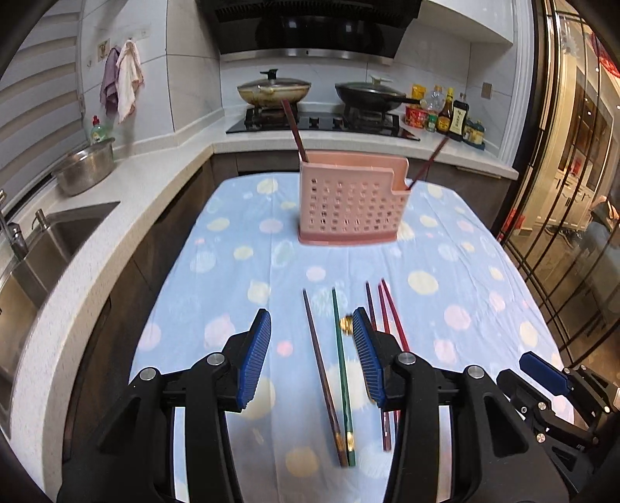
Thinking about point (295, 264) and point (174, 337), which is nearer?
point (174, 337)

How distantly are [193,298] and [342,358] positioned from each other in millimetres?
223

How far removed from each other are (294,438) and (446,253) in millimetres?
405

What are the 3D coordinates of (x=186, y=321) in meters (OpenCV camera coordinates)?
(-0.171, 0.097, 0.285)

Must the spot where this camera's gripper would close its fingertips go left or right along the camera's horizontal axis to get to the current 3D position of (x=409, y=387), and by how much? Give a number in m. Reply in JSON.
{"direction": "right", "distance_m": 0.032}

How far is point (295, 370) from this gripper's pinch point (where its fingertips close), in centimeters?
15.9

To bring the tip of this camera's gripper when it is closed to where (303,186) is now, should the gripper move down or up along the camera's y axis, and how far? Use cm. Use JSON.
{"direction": "up", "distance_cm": 13.1}

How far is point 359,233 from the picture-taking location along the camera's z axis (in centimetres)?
40.7

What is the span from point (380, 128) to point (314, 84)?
0.496m

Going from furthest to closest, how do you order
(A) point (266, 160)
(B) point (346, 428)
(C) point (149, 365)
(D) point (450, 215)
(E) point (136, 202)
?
(A) point (266, 160), (D) point (450, 215), (E) point (136, 202), (C) point (149, 365), (B) point (346, 428)

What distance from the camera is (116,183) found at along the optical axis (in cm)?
49.7

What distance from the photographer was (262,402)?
0.713 feet

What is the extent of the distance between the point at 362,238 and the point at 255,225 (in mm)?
200

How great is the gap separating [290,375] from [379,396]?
0.673 ft

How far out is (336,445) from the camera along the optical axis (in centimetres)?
18.4

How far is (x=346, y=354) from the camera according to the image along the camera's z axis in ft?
0.876

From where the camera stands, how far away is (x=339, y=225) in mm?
391

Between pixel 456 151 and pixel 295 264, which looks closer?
pixel 295 264

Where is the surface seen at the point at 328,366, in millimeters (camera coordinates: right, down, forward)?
(21, 135, 256)

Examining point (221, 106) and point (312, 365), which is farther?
point (221, 106)

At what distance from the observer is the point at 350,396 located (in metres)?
0.227

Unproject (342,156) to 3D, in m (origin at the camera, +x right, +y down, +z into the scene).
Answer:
(0.052, -0.156, 0.369)

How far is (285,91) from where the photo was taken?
0.774 m

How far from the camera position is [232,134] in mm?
777

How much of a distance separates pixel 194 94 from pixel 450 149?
108.4 centimetres

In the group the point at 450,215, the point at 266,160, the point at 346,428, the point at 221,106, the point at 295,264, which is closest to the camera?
the point at 346,428

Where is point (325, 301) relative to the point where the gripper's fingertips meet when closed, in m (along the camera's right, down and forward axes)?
(0.021, 0.035, 0.195)
